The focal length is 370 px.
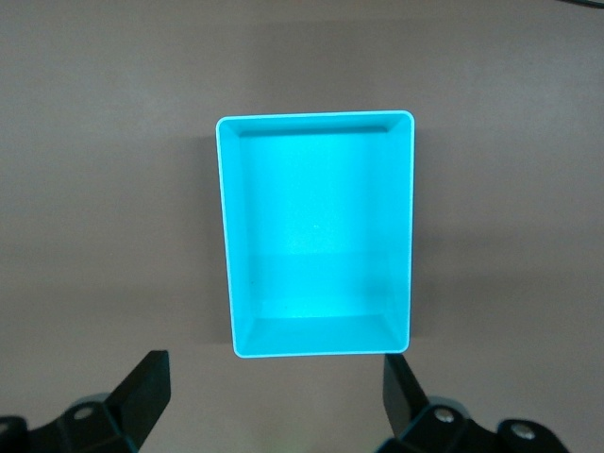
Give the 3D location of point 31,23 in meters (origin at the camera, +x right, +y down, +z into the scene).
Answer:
(-0.387, -0.291, 0.515)

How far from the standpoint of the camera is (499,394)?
612mm

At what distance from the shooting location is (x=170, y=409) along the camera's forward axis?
623mm

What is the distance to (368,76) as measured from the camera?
0.524 meters

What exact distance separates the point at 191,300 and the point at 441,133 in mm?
465

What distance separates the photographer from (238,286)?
0.504 meters

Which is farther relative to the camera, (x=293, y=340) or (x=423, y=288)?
(x=423, y=288)

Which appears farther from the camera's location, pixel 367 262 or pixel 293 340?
pixel 367 262

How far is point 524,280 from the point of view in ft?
1.891

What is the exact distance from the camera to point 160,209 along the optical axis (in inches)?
22.10

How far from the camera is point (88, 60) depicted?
523 millimetres

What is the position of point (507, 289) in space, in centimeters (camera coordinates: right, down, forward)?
(32.4, 9.8, 57.9)

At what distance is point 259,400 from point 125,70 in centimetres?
56.2

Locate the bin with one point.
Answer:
(316, 236)

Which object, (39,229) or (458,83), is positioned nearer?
(458,83)

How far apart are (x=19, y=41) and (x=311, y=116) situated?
1.454 ft

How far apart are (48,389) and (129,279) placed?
251mm

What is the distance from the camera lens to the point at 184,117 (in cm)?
53.7
